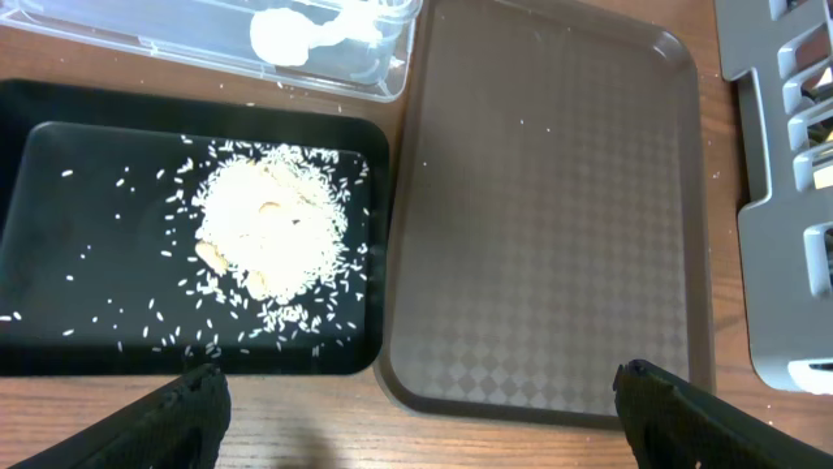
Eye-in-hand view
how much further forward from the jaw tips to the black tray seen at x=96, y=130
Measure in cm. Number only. 24.3
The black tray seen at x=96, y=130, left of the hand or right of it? left
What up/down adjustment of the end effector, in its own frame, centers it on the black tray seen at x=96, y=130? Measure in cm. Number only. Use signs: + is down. -0.5
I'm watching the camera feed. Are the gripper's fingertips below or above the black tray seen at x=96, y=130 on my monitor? below
